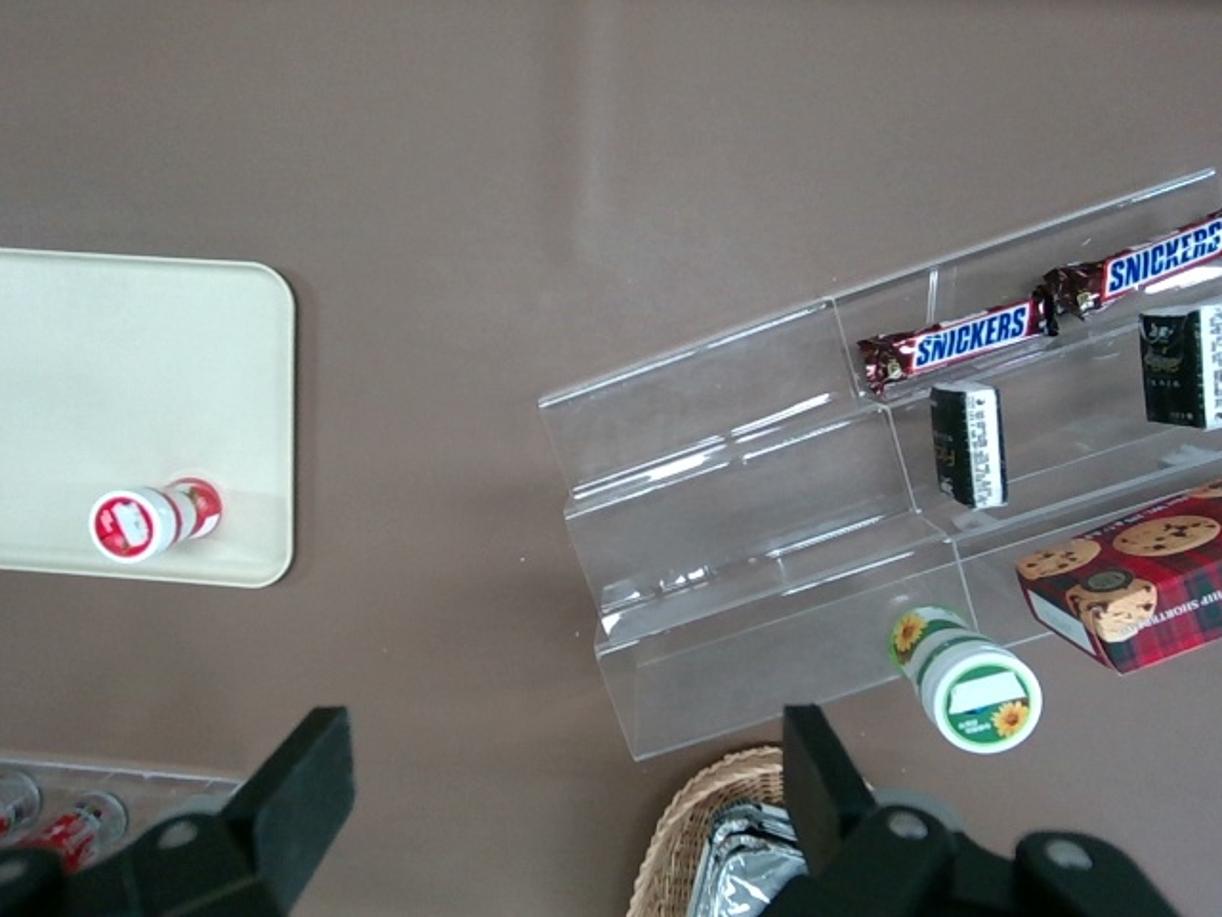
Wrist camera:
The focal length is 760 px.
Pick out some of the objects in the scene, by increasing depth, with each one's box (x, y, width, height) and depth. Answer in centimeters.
1. white sunflower label bottle: [888, 606, 155, 149]; 34.7 cm
2. small black box: [930, 382, 78, 126]; 44.9 cm
3. chocolate candy bar: [857, 300, 199, 94]; 50.8 cm
4. silver foil packet: [687, 802, 121, 115]; 55.1 cm
5. clear plastic organizer: [540, 170, 682, 588]; 58.4 cm
6. wicker basket: [628, 747, 155, 170]; 59.6 cm

